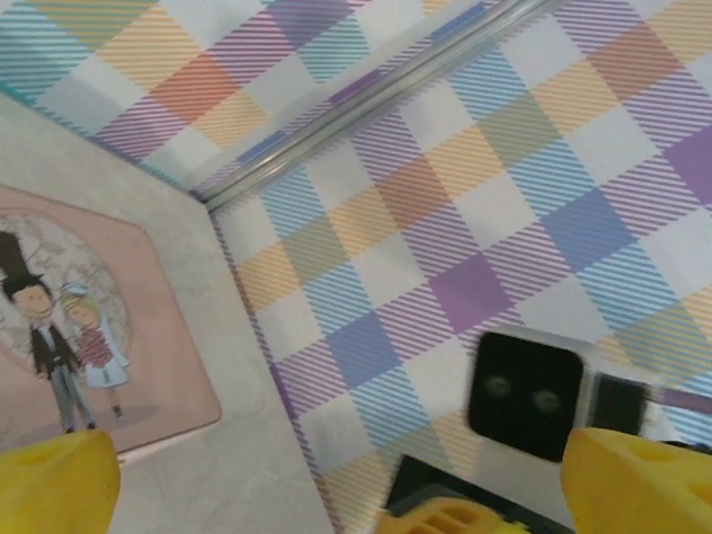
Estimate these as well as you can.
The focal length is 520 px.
Query: Between point (147,251) and point (408,310), which is nearer the lens? Tell me briefly.
Result: It's point (147,251).
Query: Give a pixel on the flat pink box, and its distance along the optical axis in cm.
Result: (47,341), 27 centimetres
